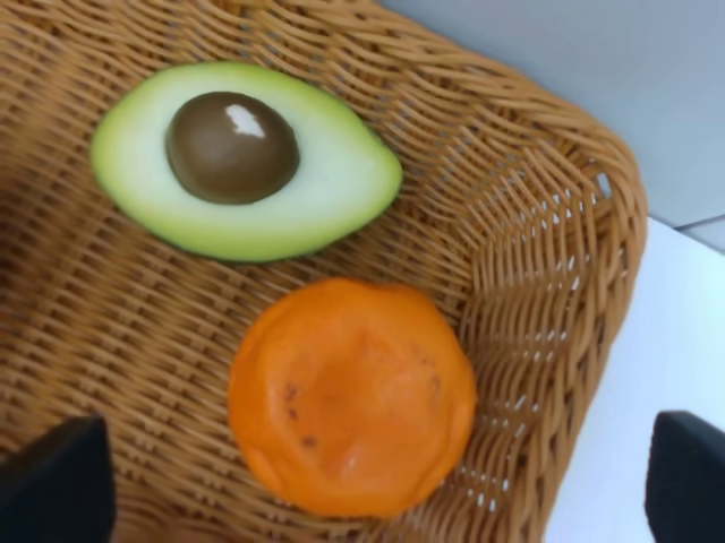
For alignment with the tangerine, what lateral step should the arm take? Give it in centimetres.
Left: 0.8 cm
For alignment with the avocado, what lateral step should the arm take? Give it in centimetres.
Left: 3.8 cm
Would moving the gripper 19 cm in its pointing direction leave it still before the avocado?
No
